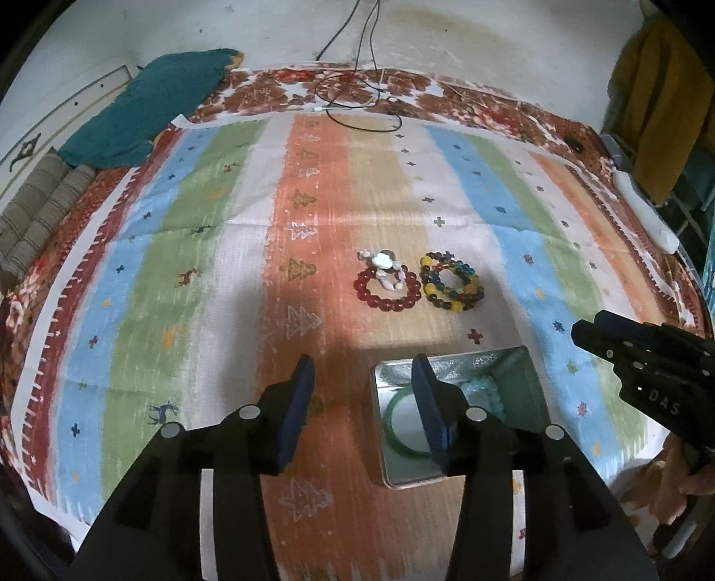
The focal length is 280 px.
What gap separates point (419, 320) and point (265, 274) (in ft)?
0.59

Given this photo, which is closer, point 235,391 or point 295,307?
point 235,391

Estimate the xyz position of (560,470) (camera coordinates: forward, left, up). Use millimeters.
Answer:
(47, -52, -46)

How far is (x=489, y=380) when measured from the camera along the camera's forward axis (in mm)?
250

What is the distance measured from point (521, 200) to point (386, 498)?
0.55m

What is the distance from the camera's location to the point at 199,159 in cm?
43.2

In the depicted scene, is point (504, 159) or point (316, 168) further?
point (504, 159)

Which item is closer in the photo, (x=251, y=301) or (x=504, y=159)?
(x=251, y=301)

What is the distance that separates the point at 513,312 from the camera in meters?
0.31

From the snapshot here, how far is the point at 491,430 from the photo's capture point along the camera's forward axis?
2.61 inches

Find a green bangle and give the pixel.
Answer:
[389, 430]

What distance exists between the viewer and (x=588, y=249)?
1.392ft

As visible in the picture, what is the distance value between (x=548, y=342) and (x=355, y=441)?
10.28 inches

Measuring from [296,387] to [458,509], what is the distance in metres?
0.21

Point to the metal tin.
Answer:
(393, 474)

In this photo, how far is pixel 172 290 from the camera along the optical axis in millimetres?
273

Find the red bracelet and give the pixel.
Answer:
[387, 288]

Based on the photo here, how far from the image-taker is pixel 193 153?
44.9 cm

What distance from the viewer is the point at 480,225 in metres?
0.38

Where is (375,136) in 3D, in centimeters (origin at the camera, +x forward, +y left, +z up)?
(52.1, -2.9, 34.0)
